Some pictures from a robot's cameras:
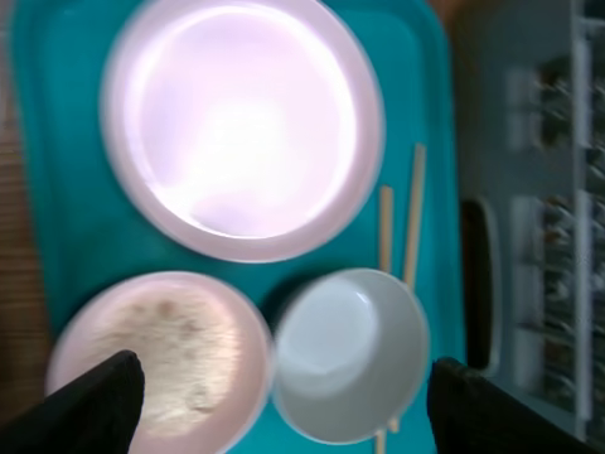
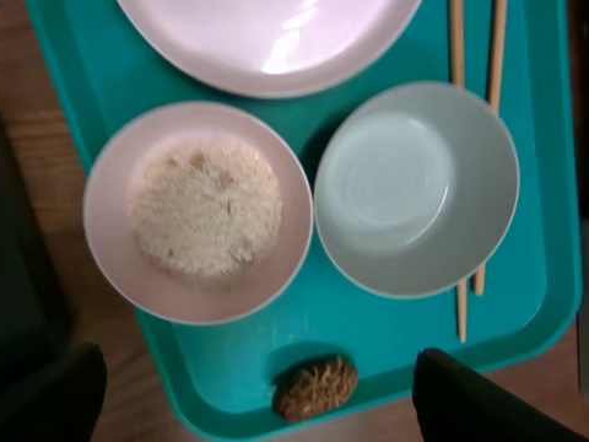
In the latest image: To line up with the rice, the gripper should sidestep left.
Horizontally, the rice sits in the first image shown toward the left.
